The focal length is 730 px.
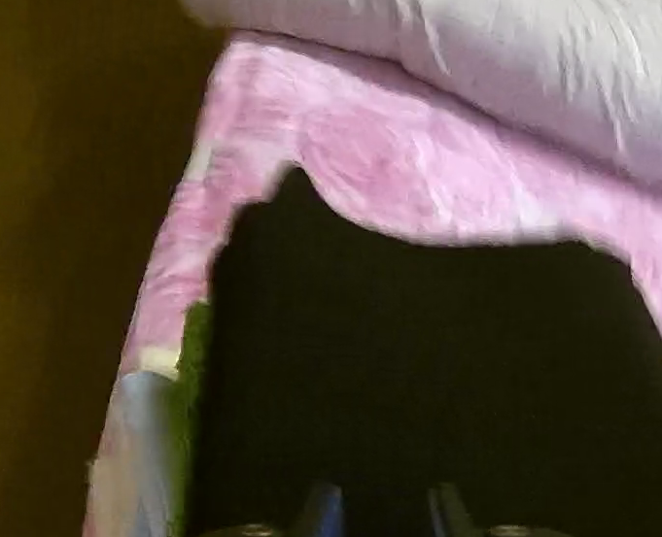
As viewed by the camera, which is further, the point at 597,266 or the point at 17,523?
the point at 17,523

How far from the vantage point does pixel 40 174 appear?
1277 mm

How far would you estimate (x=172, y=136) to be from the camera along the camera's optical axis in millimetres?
1418

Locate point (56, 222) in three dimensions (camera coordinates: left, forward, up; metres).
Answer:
(0.480, 1.211, 0.085)

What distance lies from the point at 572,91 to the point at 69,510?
31.52 inches

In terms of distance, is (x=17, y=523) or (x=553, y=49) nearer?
(x=553, y=49)

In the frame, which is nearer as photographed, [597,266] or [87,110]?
[597,266]

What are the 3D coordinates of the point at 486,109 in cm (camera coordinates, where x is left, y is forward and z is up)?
(-15.7, 72.4, 16.5)

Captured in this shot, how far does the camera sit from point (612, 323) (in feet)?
1.01

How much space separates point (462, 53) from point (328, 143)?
176 mm

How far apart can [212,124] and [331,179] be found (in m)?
0.12

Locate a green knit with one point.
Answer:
(193, 373)

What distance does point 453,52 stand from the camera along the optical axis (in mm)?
680

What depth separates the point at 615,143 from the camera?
2.324ft

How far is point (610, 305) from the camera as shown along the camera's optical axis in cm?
31.8

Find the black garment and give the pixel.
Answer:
(451, 365)

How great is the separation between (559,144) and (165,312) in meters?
0.47

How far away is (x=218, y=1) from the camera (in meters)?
0.69

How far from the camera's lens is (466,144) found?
0.68 m
